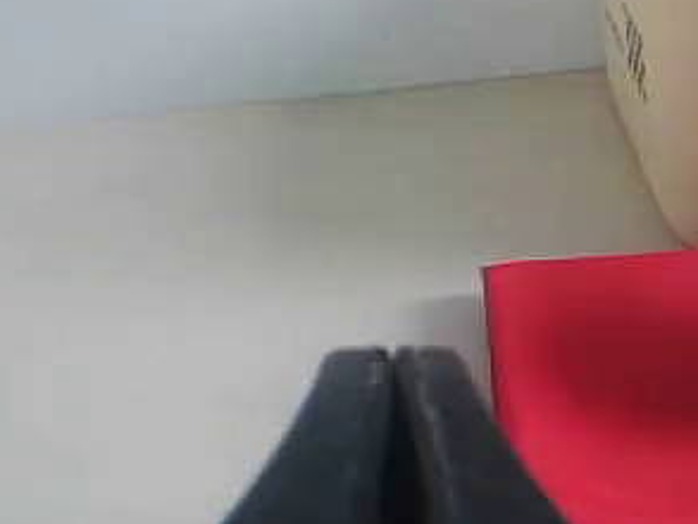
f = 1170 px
1. I need the actual distance from the surface at (70, 487) to the surface at (36, 310), not the on-screen one.
Approximately 4.8 in.
2. Report the depth value at the surface at (613, 260).
Approximately 18.9 in.
3. From the camera, how far is the surface at (337, 387)?
Approximately 4.2 in.
4. i need the depth for the surface at (36, 310)
Approximately 21.0 in.
5. Check which of the surface at (70, 487) and the surface at (258, 322) is farther from the camera.
The surface at (258, 322).
6. In the actual world, the surface at (522, 294) is how far from the surface at (258, 322)?
Approximately 4.4 in.
7. does the surface at (689, 53) sit further than 8.6 in away from the lens
Yes.
8. How far back from the lens is the surface at (522, 294)?
Approximately 18.5 in.
